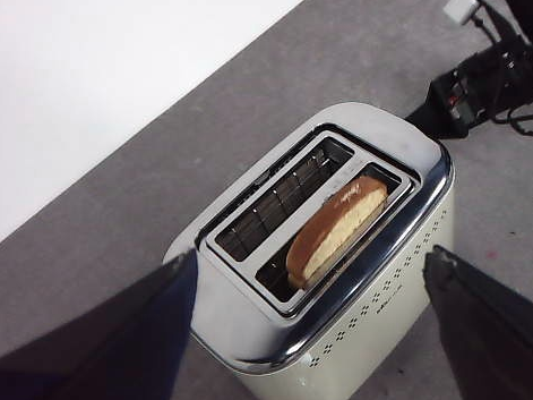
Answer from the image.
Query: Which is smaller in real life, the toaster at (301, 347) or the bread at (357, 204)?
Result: the bread
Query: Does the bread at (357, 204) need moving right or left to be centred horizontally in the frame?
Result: left
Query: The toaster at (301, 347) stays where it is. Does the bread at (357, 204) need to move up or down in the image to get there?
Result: down
